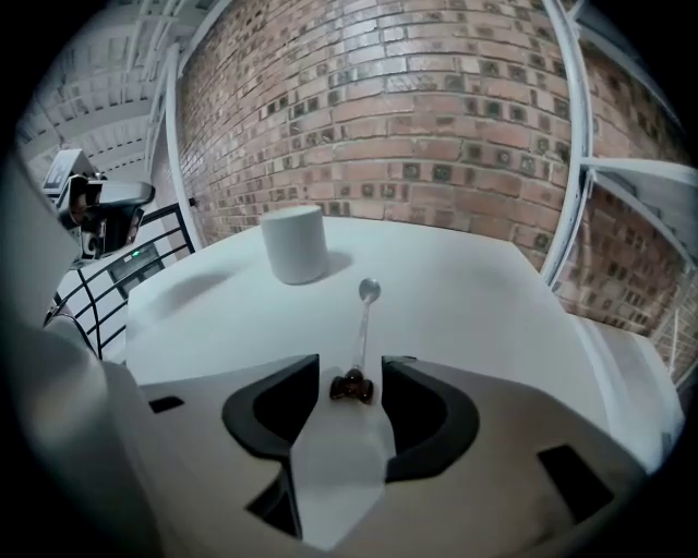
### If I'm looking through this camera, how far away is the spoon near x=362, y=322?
Maybe 6.3 inches.

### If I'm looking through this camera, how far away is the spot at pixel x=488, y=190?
Maybe 12.3 inches.

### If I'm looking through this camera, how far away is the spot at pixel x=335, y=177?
Maybe 19.3 inches.

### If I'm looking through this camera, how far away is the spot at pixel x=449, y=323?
Maybe 5.9 inches.

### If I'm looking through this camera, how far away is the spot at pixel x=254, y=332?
Maybe 5.9 inches.

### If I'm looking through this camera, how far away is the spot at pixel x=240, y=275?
Maybe 9.9 inches.

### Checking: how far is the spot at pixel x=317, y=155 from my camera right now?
I'd estimate 18.7 inches.

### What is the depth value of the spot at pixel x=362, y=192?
The spot at pixel x=362, y=192 sits about 18.8 inches away.

